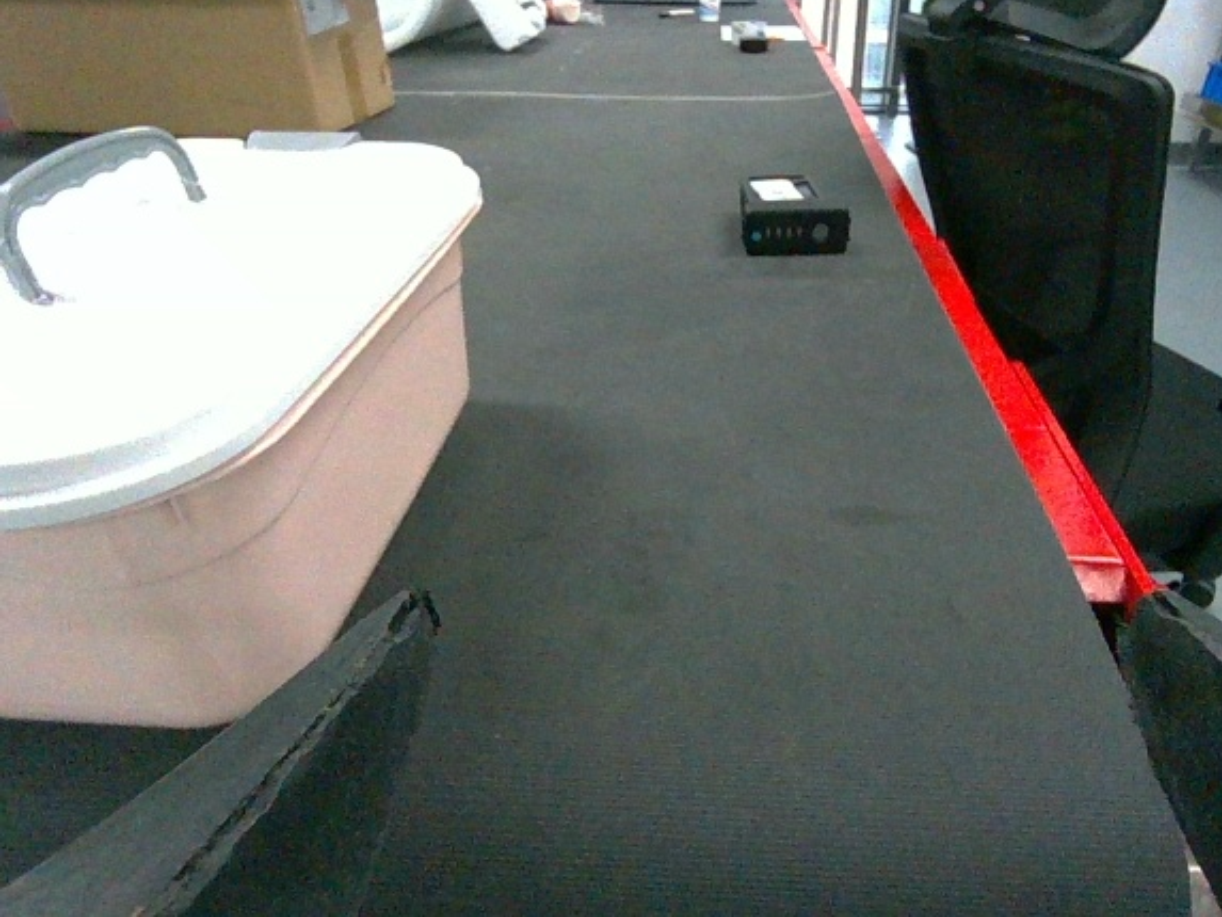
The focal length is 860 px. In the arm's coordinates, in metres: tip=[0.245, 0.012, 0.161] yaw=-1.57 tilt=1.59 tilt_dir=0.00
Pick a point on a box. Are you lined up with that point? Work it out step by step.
Box: pixel (235, 536)
Spot straight below the gripper: below the image
Error right in the image ~ -0.166 m
Error up in the image ~ 0.152 m
Image right, in the arm's axes = (cos(yaw), sin(yaw)) = (cos(-1.57), sin(-1.57)) = (0.001, -1.000)
Image up, in the arm's axes = (-sin(yaw), cos(yaw)) = (1.000, 0.001)
Move = error right * image right + error up * image up = -0.166 * (0.001, -1.000) + 0.152 * (1.000, 0.001) = (0.152, 0.166) m
Target = tip + move = (0.245, 0.012) + (0.152, 0.166) = (0.397, 0.178) m
Length of the move = sqrt(0.152**2 + 0.166**2) = 0.225 m
Lined up (within 0.02 m)? 0.225 >= 0.02, so no
